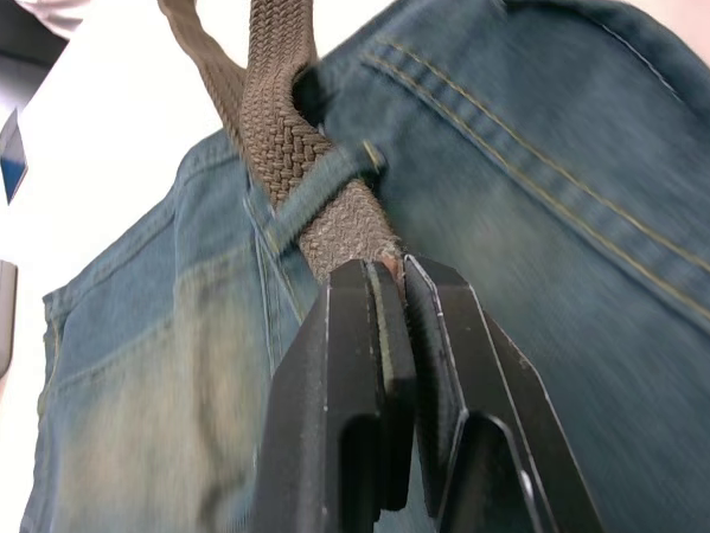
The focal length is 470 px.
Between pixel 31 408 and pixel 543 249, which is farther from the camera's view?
pixel 31 408

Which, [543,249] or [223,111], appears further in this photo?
[223,111]

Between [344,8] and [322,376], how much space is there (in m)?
0.188

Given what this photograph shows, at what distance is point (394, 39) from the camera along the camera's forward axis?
0.560 feet

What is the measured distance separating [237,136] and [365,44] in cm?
6.6

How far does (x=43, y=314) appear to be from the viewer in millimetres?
346

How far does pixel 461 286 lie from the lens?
7.6cm

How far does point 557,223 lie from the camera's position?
12.0 cm

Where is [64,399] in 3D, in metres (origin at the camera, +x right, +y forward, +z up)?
(-0.171, 0.271, -0.079)

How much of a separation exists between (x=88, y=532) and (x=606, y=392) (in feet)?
0.734

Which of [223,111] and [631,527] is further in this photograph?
[223,111]

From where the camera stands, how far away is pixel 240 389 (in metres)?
0.175

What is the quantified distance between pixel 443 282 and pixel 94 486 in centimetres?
22.2

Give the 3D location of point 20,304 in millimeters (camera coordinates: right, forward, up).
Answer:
(-273, 375, -31)

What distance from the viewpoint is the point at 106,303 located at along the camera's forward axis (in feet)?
0.886

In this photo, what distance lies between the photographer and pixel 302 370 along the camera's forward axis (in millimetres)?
63

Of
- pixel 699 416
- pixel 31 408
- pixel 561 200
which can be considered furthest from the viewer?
pixel 31 408

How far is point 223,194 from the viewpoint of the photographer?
0.215 meters

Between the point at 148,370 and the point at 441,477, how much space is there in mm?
192

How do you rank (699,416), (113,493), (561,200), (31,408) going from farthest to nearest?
(31,408) → (113,493) → (561,200) → (699,416)

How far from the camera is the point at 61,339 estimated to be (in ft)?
0.983

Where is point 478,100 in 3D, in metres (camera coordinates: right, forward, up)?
(0.038, 0.145, 0.052)

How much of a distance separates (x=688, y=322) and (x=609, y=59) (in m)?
0.073
